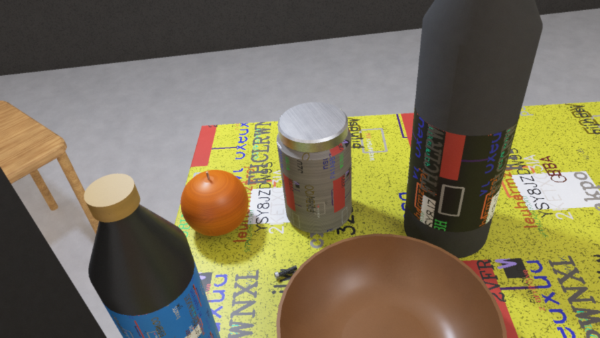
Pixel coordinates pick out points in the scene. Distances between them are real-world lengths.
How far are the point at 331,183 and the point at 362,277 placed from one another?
0.096 m

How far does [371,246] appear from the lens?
46.3 cm

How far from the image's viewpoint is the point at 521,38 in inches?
13.30

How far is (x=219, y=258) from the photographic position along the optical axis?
51.0cm

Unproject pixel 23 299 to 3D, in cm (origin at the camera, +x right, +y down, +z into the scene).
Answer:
(-47.0, 22.2, 81.3)

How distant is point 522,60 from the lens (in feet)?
1.147

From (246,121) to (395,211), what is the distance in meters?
1.647

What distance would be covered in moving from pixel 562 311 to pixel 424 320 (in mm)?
125

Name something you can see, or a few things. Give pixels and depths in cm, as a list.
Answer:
- jar (315, 166): 45.8 cm
- bolt (284, 271): 48.3 cm
- bottle (144, 267): 30.4 cm

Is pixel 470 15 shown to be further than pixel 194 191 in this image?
No

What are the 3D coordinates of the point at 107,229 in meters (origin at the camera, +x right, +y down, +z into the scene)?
(-0.119, 0.038, 0.296)

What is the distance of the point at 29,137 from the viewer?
132.4cm

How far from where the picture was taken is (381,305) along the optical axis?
0.447 metres

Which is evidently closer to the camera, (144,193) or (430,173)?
(430,173)

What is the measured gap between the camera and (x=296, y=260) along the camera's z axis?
50.0cm

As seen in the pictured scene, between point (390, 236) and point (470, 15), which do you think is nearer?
point (470, 15)

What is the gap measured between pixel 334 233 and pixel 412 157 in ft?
0.421

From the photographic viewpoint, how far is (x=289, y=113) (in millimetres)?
480
